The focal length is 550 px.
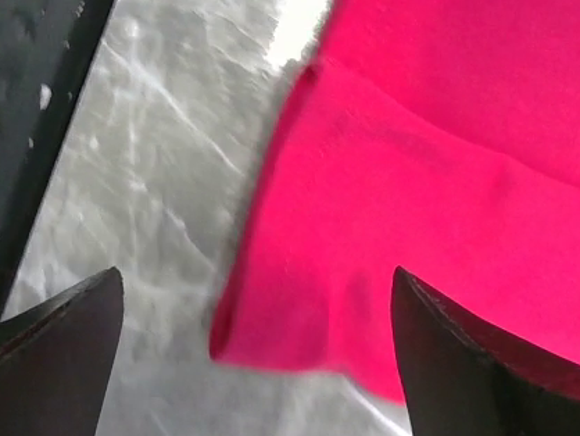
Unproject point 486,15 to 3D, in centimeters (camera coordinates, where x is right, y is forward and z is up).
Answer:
(6.2, 17.4, 6.4)

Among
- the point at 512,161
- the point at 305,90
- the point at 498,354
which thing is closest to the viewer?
the point at 498,354

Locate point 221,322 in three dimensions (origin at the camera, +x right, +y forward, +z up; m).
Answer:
(-0.023, 0.180, -0.035)

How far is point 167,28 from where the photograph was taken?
153 millimetres

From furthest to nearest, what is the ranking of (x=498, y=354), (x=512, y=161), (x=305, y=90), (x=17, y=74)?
1. (x=512, y=161)
2. (x=305, y=90)
3. (x=17, y=74)
4. (x=498, y=354)

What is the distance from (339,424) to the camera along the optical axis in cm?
20.3

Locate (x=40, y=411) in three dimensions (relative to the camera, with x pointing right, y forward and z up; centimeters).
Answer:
(-4.5, 9.7, -3.5)

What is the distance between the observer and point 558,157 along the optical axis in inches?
7.61

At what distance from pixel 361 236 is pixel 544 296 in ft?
0.259

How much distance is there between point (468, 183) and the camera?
0.182 m

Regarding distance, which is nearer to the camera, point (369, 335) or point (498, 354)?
point (498, 354)

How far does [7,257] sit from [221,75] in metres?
0.083

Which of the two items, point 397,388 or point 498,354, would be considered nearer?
point 498,354

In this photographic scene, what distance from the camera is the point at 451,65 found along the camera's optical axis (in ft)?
0.574

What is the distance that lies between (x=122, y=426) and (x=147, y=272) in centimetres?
5.6

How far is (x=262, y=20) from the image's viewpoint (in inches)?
6.27

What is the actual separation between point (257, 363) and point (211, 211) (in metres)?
0.054

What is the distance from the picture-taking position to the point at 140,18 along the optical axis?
0.151 metres

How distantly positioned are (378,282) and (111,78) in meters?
0.105

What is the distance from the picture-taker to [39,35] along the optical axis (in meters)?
0.144

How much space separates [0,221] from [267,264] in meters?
0.080

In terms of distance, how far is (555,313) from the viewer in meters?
0.207

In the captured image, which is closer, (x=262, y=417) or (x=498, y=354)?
(x=498, y=354)
